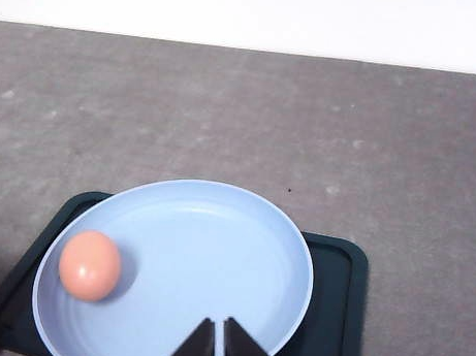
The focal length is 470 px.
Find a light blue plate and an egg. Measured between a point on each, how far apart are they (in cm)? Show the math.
Light blue plate: at (210, 251), depth ≈ 37.5 cm
Egg: at (90, 261), depth ≈ 32.5 cm
Difference across the image ≈ 8.2 cm
Depth difference = 37.5 - 32.5 = 5.0 cm
Distance = √(difference across the image² + depth difference²) = √(8.2² + 5.0²) = 9.6 cm
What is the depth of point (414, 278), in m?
0.368
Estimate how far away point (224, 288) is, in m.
0.350
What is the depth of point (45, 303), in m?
0.325
